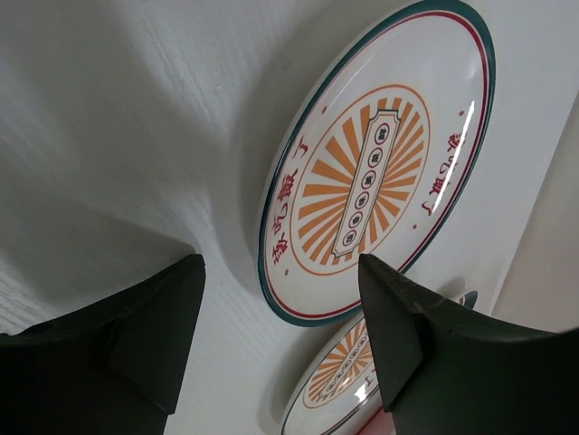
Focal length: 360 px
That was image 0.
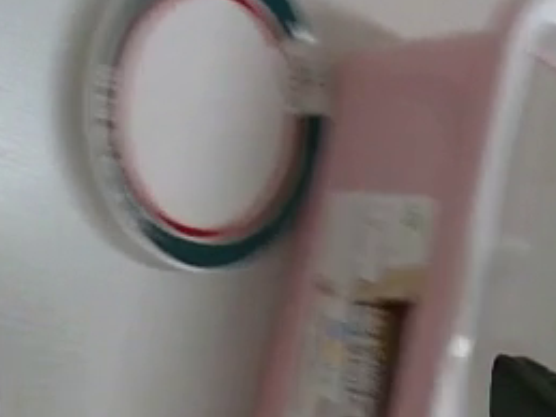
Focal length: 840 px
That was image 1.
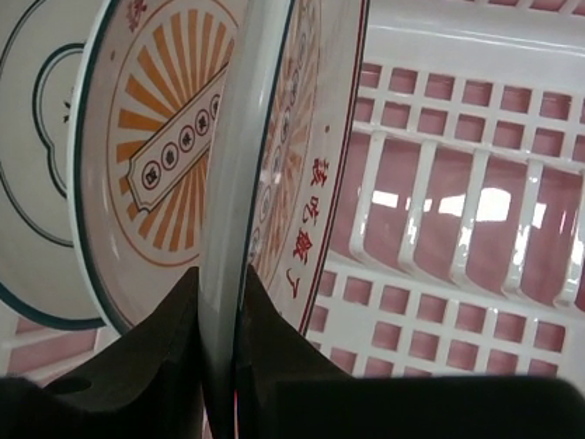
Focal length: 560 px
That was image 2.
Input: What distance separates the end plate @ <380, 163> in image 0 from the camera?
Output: 191 millimeters
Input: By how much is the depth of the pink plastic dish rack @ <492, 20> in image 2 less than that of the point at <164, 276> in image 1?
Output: 178 millimeters
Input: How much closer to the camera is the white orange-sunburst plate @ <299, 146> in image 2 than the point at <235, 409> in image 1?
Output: 349 millimeters
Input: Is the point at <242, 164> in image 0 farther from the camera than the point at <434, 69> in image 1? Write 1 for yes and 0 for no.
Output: 0
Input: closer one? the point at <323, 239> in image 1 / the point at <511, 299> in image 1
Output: the point at <511, 299> in image 1
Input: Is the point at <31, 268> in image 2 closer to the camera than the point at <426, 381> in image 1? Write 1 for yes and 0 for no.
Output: 1
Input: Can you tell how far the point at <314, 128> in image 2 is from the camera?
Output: 187 millimeters
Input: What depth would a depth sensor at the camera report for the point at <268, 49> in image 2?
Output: 98 millimeters
